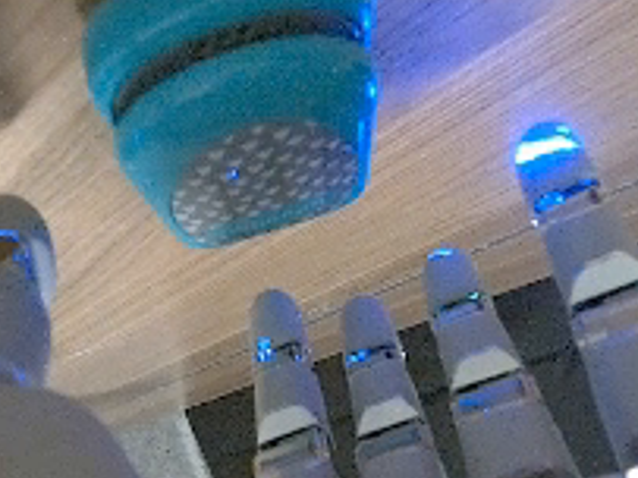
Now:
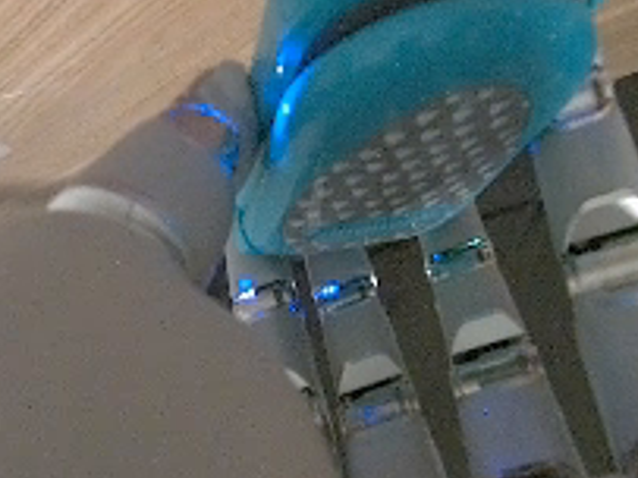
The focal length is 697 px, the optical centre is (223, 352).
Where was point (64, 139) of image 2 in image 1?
[124, 364]
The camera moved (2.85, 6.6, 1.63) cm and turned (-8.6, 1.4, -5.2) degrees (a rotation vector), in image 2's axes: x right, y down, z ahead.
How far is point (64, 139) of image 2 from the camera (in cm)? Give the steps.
In image 1: (124, 364)
Lens distortion: small, but non-square pixels can throw off triangulation
Estimated depth ≈ 51.0 cm
